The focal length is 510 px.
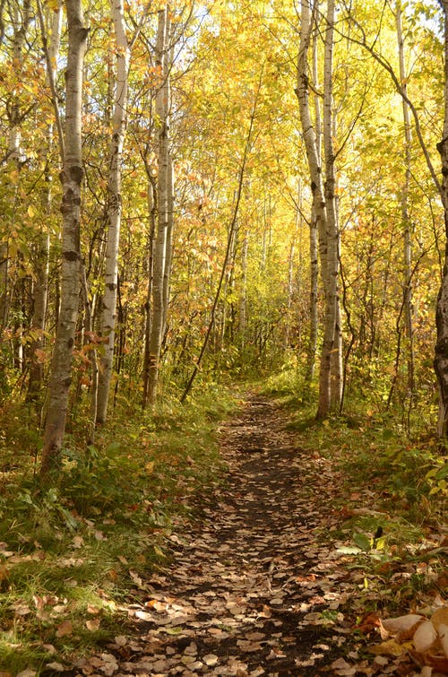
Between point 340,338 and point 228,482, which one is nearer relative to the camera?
point 228,482

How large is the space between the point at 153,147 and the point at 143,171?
222 centimetres

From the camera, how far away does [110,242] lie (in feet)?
25.2

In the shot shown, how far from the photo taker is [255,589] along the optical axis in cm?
408

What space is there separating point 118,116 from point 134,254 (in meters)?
5.67

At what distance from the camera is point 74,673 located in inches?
109

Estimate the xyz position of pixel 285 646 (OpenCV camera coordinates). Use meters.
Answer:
(0.38, 1.92, 3.16)

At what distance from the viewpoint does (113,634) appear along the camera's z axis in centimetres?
323

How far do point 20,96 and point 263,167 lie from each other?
341 inches

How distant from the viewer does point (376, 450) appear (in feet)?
23.7

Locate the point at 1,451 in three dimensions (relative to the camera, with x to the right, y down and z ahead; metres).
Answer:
(-2.54, 1.29, 5.77)

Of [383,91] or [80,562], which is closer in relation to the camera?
[80,562]

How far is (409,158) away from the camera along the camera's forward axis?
10922 millimetres

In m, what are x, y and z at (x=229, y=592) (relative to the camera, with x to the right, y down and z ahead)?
(0.05, 2.04, 4.07)

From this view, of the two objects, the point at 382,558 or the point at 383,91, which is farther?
the point at 383,91

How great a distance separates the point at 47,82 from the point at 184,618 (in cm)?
811

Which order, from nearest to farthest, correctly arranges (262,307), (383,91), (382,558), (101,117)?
(382,558) → (101,117) → (383,91) → (262,307)

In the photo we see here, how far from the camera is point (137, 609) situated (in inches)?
143

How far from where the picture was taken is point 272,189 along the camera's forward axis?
1747cm

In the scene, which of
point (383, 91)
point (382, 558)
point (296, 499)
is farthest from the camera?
point (383, 91)

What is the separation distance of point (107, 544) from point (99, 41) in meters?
12.2

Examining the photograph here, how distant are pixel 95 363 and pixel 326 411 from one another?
5283 mm

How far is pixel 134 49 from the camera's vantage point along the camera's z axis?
10.3 metres
